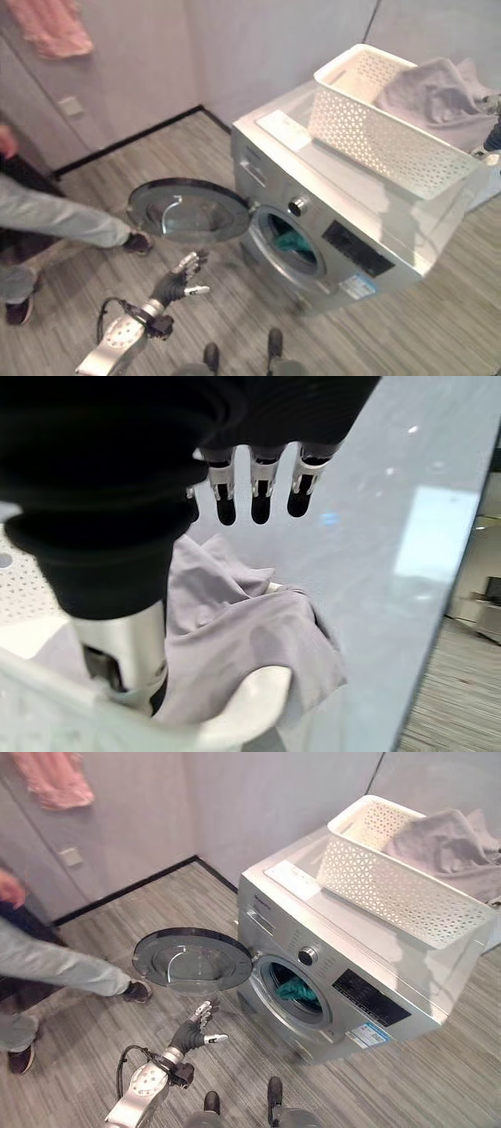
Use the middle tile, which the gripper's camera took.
Pixel column 180, row 528 has a depth from the camera of 6 cm.
The segment joining pixel column 180, row 528 and pixel column 291, row 590 has a length of 19 cm.
The camera is separated from pixel column 291, row 590 by 24 cm.
